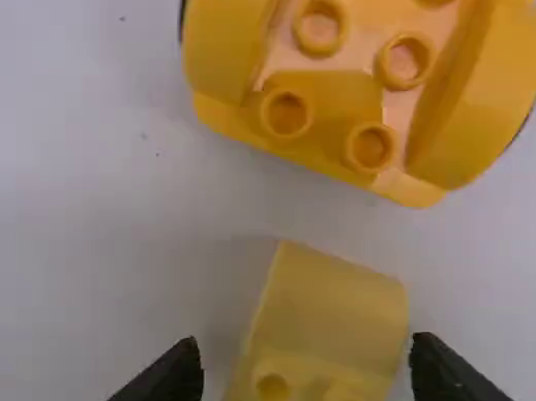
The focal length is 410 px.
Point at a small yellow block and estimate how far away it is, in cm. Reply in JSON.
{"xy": [329, 314], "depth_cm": 8.6}
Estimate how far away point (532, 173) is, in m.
0.097
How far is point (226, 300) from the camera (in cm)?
10.1
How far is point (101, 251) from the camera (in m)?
0.098
